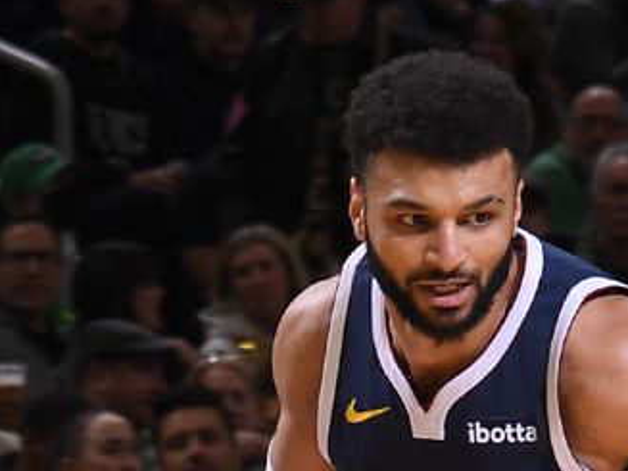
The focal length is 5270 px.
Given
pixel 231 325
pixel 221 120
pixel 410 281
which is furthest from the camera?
pixel 221 120

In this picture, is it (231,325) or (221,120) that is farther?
(221,120)

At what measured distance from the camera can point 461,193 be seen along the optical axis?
7095mm

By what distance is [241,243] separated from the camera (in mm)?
17080

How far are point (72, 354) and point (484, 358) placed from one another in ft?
29.6

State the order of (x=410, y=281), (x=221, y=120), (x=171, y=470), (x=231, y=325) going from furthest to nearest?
(x=221, y=120)
(x=231, y=325)
(x=171, y=470)
(x=410, y=281)

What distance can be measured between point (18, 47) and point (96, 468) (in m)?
7.05

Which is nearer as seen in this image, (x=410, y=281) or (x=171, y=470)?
(x=410, y=281)

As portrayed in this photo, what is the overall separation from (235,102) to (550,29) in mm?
2065

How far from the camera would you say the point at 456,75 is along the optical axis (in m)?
7.25

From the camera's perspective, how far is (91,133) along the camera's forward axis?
802 inches

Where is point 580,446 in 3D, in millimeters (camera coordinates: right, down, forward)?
(368, 291, 7253)

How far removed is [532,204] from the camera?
1817 centimetres

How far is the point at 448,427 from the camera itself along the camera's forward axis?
7321mm

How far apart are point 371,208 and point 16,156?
1214 cm

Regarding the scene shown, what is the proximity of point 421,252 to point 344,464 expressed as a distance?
1.95 ft

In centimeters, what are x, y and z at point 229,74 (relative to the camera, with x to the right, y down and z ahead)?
(-34, -64, 2101)

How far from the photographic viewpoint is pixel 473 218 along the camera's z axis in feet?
23.4

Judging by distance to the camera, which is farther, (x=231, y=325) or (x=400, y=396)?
(x=231, y=325)

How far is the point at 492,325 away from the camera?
24.1ft

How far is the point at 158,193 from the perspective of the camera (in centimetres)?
1911

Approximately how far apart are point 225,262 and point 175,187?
7.11 feet

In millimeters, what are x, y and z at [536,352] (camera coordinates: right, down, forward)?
(308, 162, 7274)
